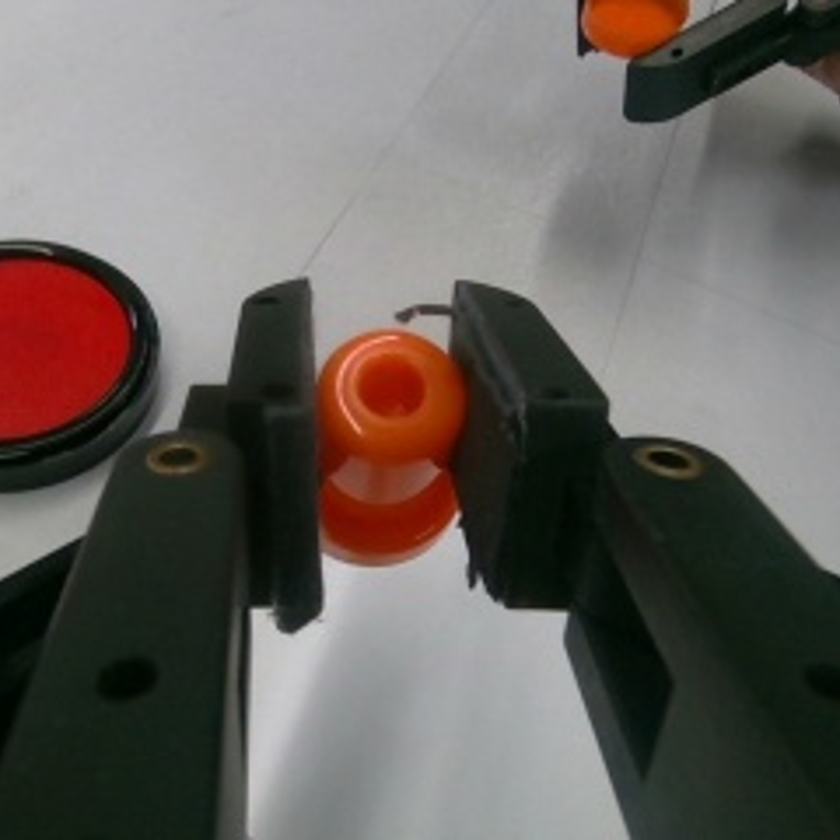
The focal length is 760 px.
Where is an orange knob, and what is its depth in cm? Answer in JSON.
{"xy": [393, 400], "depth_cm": 9.9}
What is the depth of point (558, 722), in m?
0.162
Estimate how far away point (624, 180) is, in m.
0.274
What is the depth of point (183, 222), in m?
0.229
